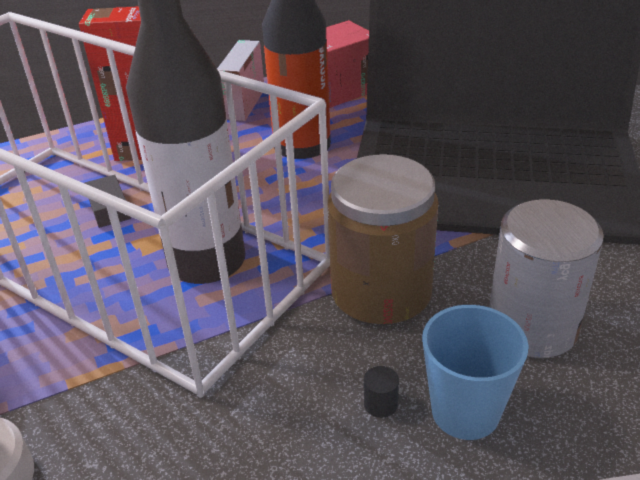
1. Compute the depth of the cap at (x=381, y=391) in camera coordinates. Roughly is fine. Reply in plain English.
Somewhere near 53 centimetres.
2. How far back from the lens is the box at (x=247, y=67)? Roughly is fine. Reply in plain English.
It's roughly 89 centimetres from the lens.
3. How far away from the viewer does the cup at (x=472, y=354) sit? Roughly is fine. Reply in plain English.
The depth is 54 centimetres.
